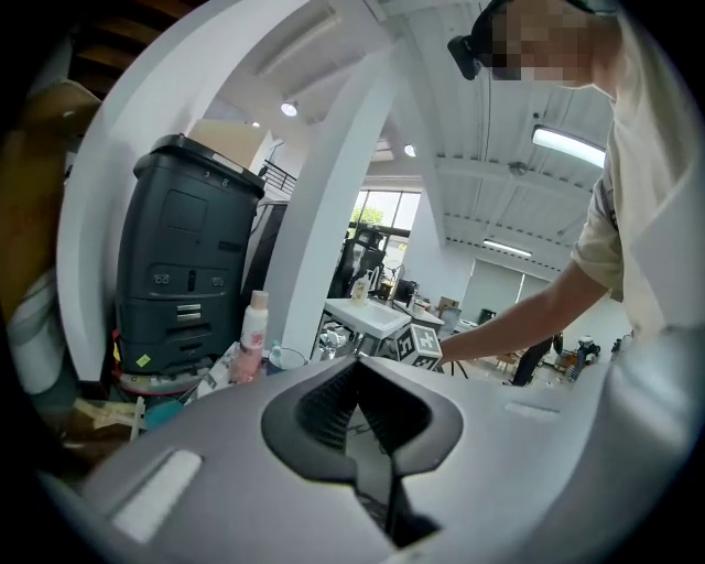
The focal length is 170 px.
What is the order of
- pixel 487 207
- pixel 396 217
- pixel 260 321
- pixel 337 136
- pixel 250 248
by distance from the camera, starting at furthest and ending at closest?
pixel 396 217 > pixel 487 207 > pixel 250 248 > pixel 337 136 > pixel 260 321

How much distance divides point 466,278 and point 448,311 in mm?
1158

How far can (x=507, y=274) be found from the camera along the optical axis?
3746 millimetres

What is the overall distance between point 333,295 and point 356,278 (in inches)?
10.84

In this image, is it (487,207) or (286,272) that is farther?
(487,207)

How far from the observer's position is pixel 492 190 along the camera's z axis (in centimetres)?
192.8

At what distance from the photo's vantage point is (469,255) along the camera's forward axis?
437.2 cm

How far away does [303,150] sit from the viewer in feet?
18.463

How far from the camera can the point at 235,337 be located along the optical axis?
0.777 m

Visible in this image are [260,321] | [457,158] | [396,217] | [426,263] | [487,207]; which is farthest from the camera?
[396,217]

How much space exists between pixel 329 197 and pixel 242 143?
153.5 centimetres

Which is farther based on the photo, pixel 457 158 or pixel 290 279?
pixel 457 158

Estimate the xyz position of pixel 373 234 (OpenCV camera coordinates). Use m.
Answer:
(0.184, -0.417, 1.515)

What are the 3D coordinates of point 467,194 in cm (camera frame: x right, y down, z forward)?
(192.7, -143.8, 233.4)

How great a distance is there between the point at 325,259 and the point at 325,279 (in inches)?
3.69

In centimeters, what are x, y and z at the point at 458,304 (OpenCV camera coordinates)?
(312.4, 77.6, 447.4)

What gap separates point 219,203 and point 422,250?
17.810ft

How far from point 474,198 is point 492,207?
0.409 meters

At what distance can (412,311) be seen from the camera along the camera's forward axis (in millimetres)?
1806

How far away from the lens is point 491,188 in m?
1.917

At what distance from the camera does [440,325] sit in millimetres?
1690

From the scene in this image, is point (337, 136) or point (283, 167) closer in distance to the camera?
point (337, 136)

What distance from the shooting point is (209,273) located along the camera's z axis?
0.559 m
